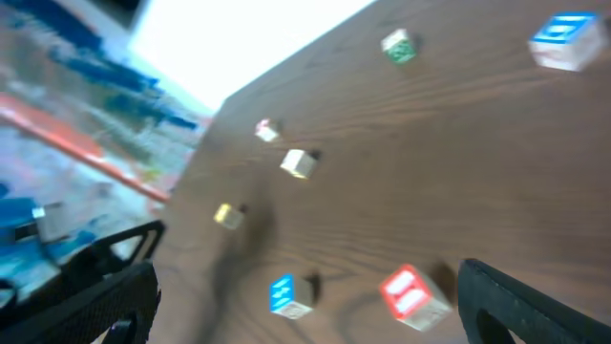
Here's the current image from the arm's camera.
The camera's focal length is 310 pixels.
The separation between the fingertips and the block at (567, 43) measures 270 mm.
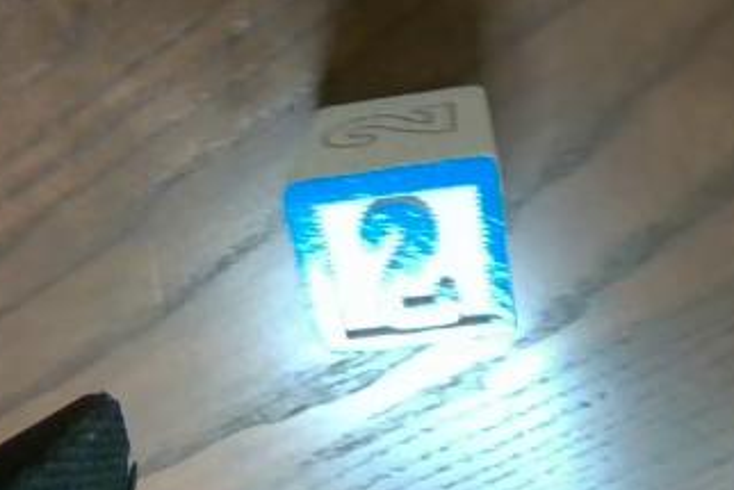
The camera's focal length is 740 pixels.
The separation between the fingertips and the block at (390, 201) measures 33 mm.
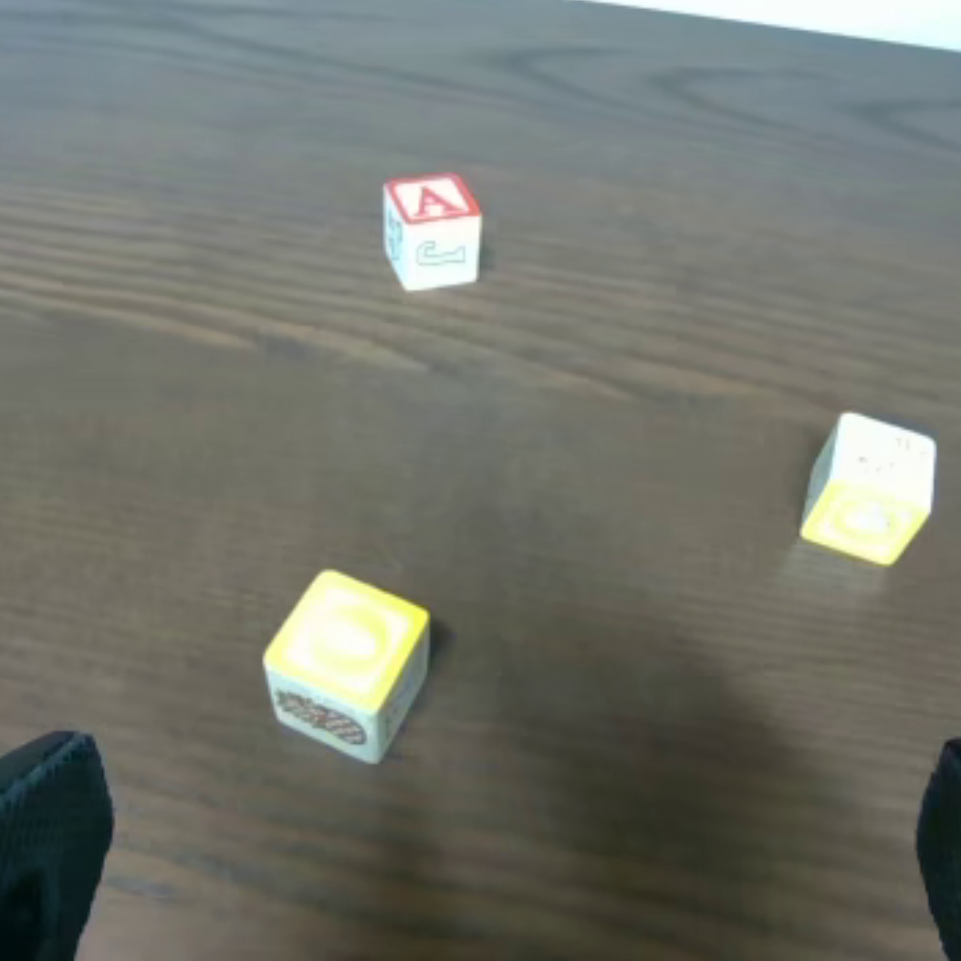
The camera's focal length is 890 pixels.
The separation between the fingertips and the block at (346, 658) measures 116 mm.
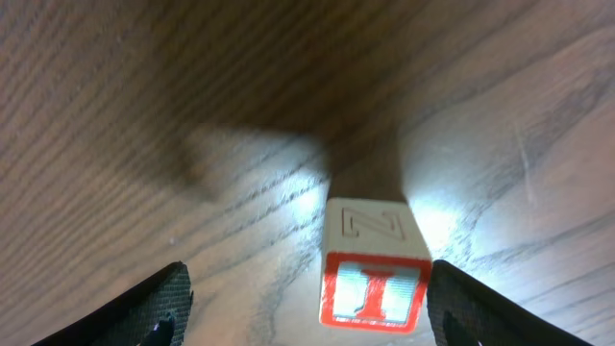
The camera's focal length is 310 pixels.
The separation between the fingertips and the block at (377, 258) measures 25 mm.
